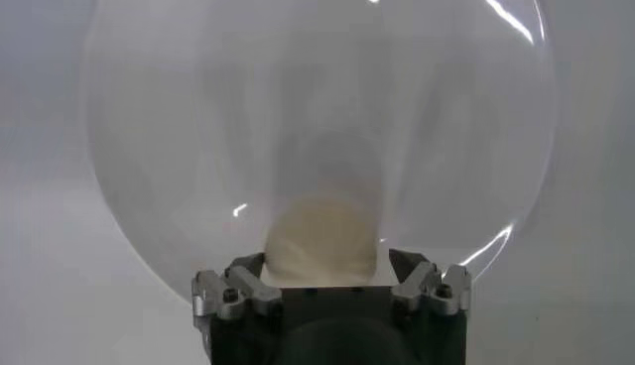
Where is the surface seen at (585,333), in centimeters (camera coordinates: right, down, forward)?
(23.0, 12.6, 27.9)

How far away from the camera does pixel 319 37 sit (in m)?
0.229

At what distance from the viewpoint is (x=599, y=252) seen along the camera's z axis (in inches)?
10.65

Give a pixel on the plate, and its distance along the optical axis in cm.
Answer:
(317, 109), 23.7 cm

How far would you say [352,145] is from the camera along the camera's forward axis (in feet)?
0.795

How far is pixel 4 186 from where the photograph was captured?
0.231m

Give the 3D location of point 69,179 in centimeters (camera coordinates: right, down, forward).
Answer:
(-18.0, -0.7, 23.3)

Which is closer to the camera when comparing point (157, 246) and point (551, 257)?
point (157, 246)

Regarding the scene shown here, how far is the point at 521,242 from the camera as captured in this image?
0.867 ft

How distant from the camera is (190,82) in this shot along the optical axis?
8.90 inches

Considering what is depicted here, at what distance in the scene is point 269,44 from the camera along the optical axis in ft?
0.746

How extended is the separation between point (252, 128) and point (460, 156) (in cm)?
15.7

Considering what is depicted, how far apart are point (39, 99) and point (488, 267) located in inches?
14.11

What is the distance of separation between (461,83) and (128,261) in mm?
280

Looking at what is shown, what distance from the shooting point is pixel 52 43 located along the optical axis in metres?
0.222

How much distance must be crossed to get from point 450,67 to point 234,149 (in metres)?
0.168

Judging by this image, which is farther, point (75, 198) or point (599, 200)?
point (599, 200)
